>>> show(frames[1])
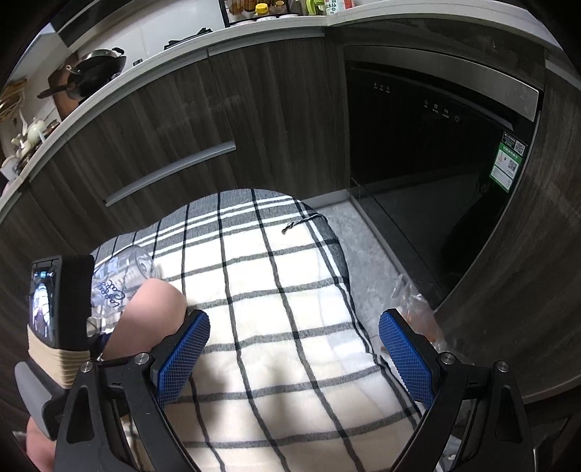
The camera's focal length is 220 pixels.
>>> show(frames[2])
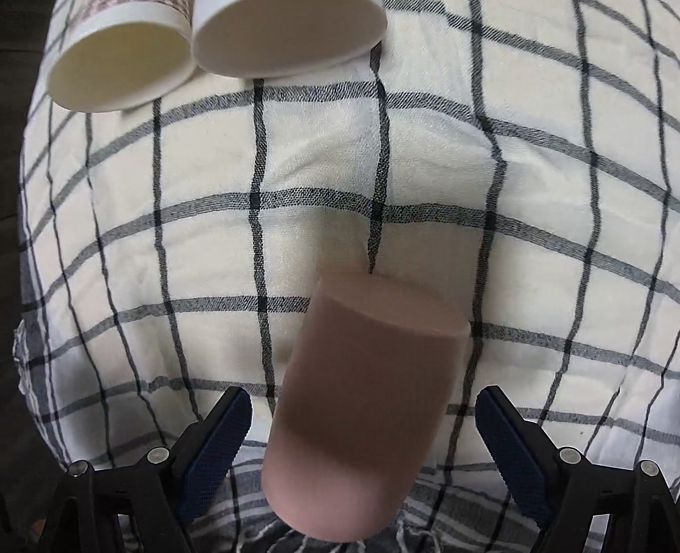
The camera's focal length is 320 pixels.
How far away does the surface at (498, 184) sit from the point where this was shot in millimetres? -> 122
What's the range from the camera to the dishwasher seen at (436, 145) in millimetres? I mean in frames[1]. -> 345
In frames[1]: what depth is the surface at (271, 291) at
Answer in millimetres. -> 239
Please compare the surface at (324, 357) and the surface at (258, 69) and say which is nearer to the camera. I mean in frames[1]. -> surface at (324, 357)
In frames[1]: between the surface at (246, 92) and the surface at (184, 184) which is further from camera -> surface at (184, 184)
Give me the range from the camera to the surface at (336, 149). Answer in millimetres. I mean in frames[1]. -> 793
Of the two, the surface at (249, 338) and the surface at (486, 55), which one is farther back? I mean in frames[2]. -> surface at (249, 338)
